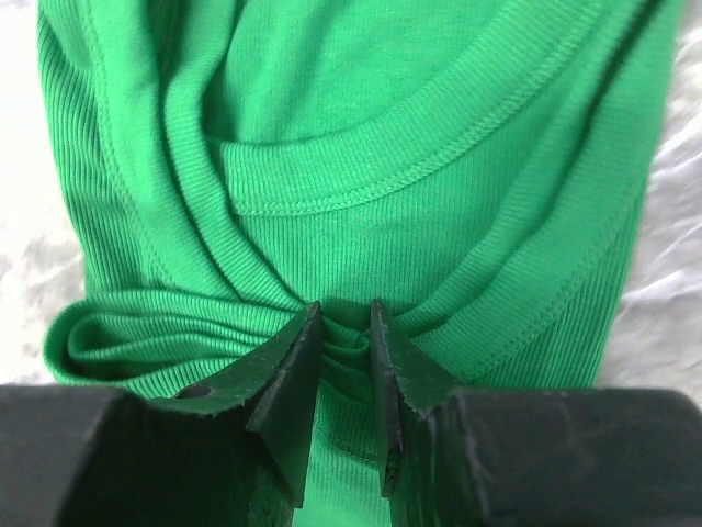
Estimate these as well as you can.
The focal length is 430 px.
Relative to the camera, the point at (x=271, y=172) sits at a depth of 5.5 inches.
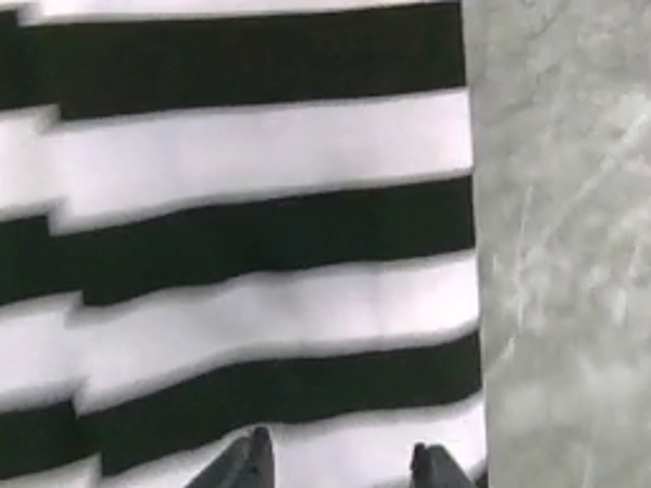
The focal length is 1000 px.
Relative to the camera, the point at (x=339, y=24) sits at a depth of 9.0 inches.
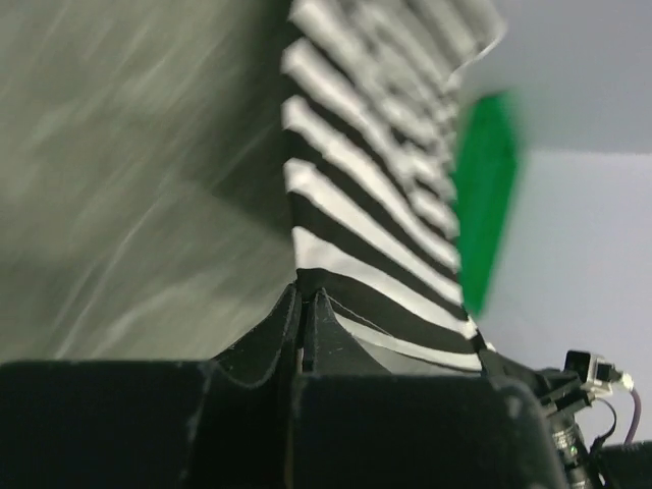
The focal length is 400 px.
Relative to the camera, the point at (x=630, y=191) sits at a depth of 29.5 inches.
